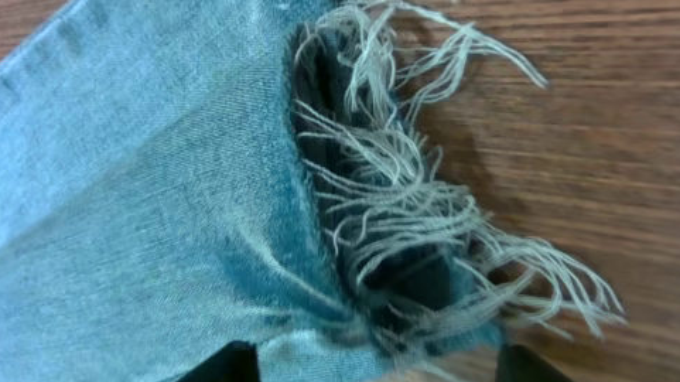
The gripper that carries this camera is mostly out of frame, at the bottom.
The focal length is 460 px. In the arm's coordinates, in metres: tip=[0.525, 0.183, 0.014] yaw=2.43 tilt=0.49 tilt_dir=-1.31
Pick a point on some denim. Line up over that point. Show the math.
Denim: at (132, 252)
Where the gripper would land: (399, 338)
Offset right in the image ≈ -0.086 m
Offset up in the image ≈ 0.010 m
Image right, in the arm's axes = (cos(yaw), sin(yaw)) = (cos(2.43), sin(2.43)) = (-0.757, 0.653)
Image up, in the arm's axes = (-sin(yaw), cos(yaw)) = (-0.653, -0.757)
Move = offset right × image right + offset up × image up = -0.086 × (-0.757, 0.653) + 0.010 × (-0.653, -0.757) = (0.059, -0.064) m
Target = tip + move = (0.525, 0.183) + (0.059, -0.064) = (0.584, 0.119) m
Length of the move = √(0.059² + (-0.064)²) = 0.087 m
Already lined up (within 0.02 m)? 0.087 ≥ 0.02, so no
